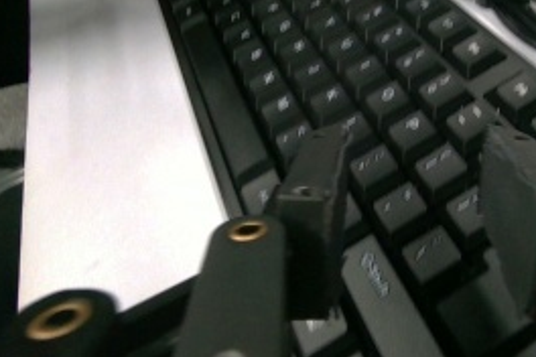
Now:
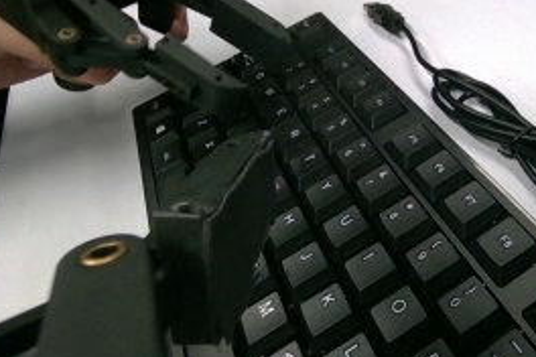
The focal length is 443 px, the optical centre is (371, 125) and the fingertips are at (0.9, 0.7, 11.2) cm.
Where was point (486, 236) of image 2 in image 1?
[459, 46]
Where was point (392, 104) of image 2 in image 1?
out of view
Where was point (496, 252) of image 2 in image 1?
[466, 57]
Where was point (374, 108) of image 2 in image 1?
out of view
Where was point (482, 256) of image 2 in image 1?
[455, 61]
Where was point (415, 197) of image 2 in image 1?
[403, 27]
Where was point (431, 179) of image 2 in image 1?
[417, 12]
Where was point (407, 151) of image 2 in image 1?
out of view
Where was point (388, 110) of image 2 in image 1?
out of view
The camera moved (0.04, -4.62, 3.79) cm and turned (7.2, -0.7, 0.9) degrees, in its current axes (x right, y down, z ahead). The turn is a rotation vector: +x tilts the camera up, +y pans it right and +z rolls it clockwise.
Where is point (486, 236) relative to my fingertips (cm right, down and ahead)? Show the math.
Same point in image 1: (459, 46)
Lens distortion: small
Without the rotation = (459, 46) rotated by (-7.2, 0.7, -0.9) degrees = (463, 101)
Parallax in y = 101 - 236 = -135 px
Pixels from centre = 101 - 125 = -24 px
Depth = (focal length × move down - pixels from centre × move ahead) / parallax = (443 × (-4.62) - (-24) × 3.79) / (-135) = (-2046.66 - (-90.96)) / (-135) = -1955.7 / (-135) = 14.5 cm
Right of the camera = (x - centre x) × depth / focal length = (486 - 371) × 14.5 / 443 = 3.8 cm
Down from the camera = (y - centre y) × depth / focal length = (236 - 125) × 14.5 / 443 = 3.6 cm
Offset = (right, down, depth) - fingertips = (3.8, 3.6, 14.5) - (0.9, 0.7, 11.2) = (2.9, 2.9, 3.3) cm
Would closing now pinch that exact spot? no
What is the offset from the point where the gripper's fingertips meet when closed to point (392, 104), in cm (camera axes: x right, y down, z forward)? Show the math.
Same point in image 1: out of view, so can't triangulate
Estimated depth ≈ 20.0 cm
Right of the camera = (x - centre x) × depth / focal length = (392 - 371) × 20.0 / 443 = 0.9 cm
Down from the camera = (y - centre y) × depth / focal length = (104 - 125) × 20.0 / 443 = -0.9 cm
Offset = (right, down, depth) - fingertips = (0.9, -0.9, 20.0) - (0.9, 0.7, 11.2) = (0.0, -1.6, 8.8) cm
Would closing now pinch that exact spot? no
